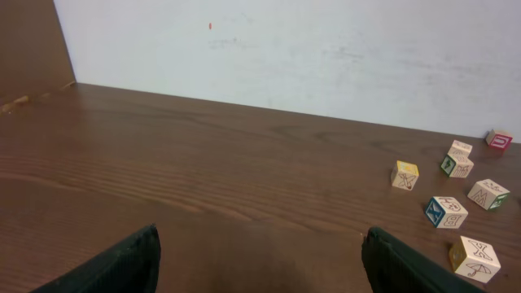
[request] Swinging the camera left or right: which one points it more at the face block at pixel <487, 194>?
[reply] right
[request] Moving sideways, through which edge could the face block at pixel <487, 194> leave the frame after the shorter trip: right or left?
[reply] right
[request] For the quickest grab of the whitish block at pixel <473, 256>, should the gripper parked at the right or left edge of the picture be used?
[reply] right
